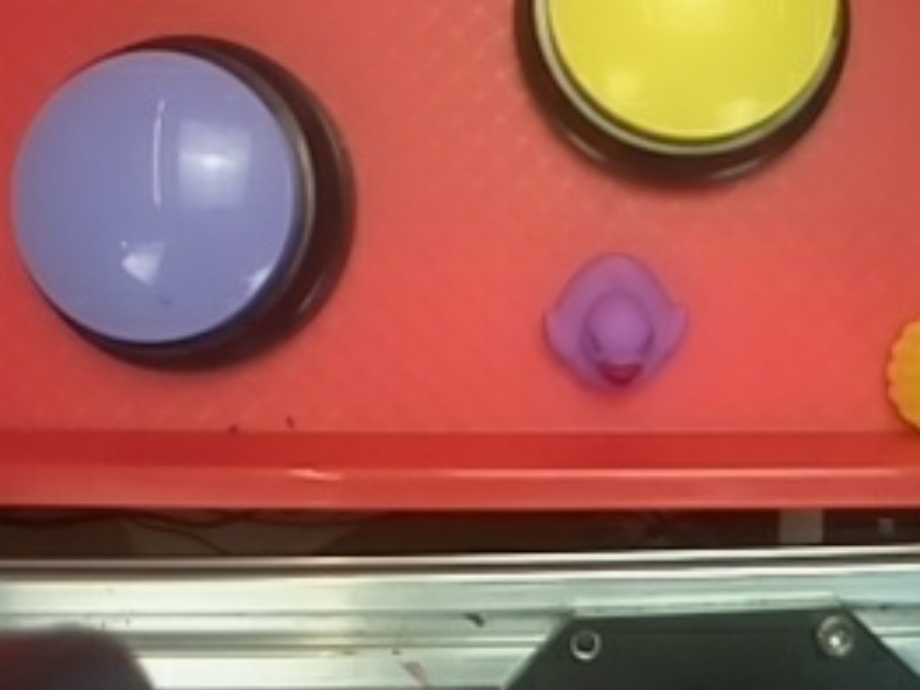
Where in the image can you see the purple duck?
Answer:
(613, 323)
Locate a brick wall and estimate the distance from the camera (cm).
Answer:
Not found
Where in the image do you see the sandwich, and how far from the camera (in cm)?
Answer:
Sandwich not visible
